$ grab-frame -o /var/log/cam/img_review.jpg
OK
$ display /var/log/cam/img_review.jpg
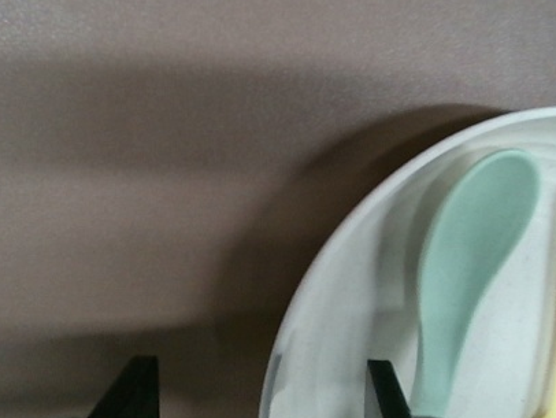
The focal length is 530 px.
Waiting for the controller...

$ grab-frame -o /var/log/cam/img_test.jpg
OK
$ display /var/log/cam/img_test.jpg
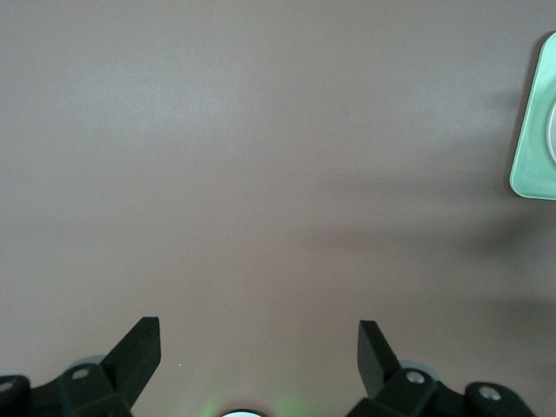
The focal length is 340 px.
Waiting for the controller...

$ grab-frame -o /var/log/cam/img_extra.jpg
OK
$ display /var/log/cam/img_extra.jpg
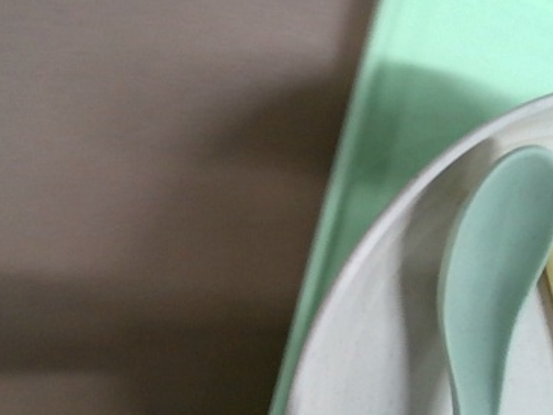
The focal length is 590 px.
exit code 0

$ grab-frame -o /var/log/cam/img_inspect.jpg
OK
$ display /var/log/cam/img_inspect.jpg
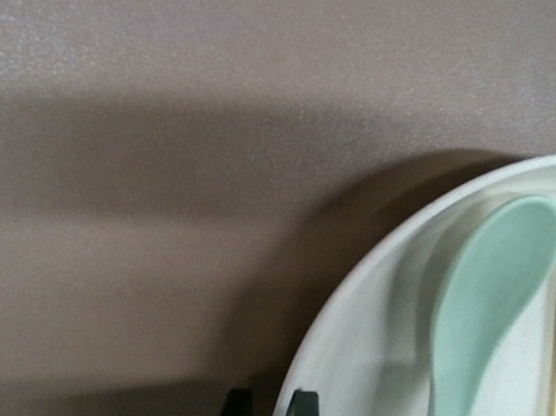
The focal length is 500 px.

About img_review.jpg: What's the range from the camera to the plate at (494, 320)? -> 8 in
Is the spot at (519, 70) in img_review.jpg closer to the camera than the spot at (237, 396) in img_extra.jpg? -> yes
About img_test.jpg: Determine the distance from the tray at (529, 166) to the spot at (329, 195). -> 13 in
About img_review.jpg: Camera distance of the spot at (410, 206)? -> 7 in
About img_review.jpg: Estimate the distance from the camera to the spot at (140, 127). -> 6 in
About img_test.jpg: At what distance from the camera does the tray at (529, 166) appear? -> 22 in
